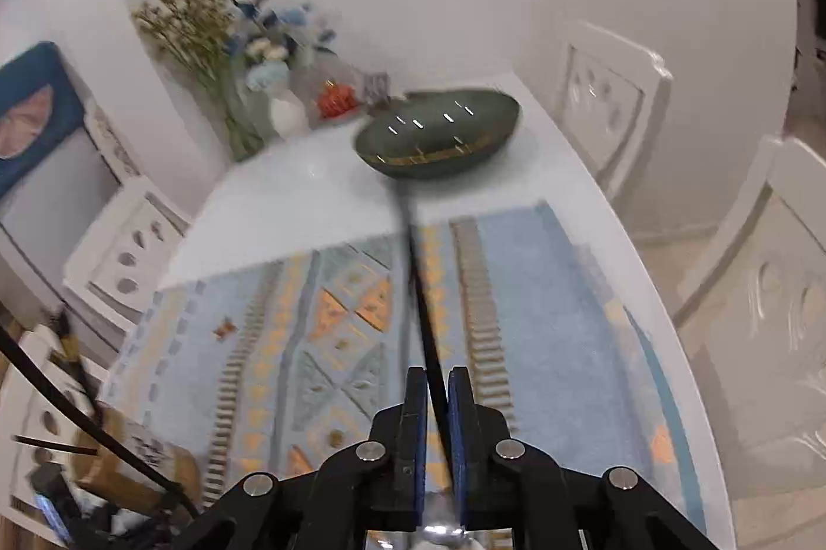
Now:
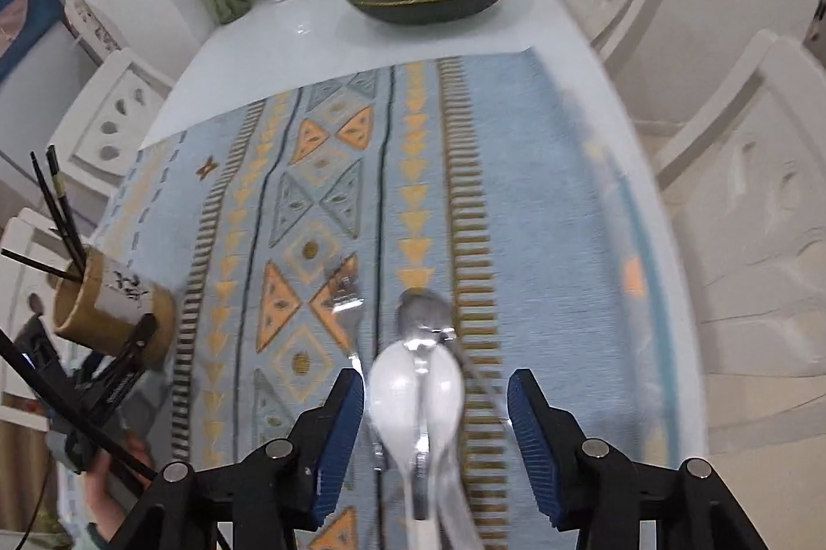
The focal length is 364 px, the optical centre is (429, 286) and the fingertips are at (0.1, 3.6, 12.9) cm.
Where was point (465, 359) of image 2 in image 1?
[495, 549]
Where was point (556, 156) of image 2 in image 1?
[577, 326]
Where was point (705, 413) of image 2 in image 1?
[736, 539]
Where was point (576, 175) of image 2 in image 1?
[599, 346]
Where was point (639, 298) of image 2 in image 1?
[669, 467]
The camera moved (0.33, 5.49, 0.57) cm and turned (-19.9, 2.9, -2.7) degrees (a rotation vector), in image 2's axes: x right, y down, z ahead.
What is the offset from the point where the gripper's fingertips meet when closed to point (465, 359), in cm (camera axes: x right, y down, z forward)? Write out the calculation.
Same point in image 1: (495, 549)
Lens distortion: too large to triangulate
Estimated depth ≈ 25.0 cm
Right of the camera = (x - centre x) * depth / focal length = (465 - 429) * 25.0 / 364 = 2.5 cm
Down from the camera = (y - centre y) * depth / focal length = (359 - 286) * 25.0 / 364 = 5.0 cm
From the fingertips = (right, down, depth) - fingertips = (2.5, 5.0, 25.0) - (0.1, 3.6, 12.9) = (2.4, 1.4, 12.1) cm
If I closed now, would that point be between the fingertips? no
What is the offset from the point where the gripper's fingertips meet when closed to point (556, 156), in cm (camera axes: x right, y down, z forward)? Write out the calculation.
Same point in image 1: (577, 326)
Lens distortion: too large to triangulate
Estimated depth ≈ 29.7 cm
Right of the camera ≈ 11.4 cm
Down from the camera ≈ -11.7 cm
From the fingertips = (right, down, depth) - fingertips = (11.4, -11.7, 29.7) - (0.1, 3.6, 12.9) = (11.3, -15.3, 16.8) cm
If I closed now, would that point be between the fingertips? no
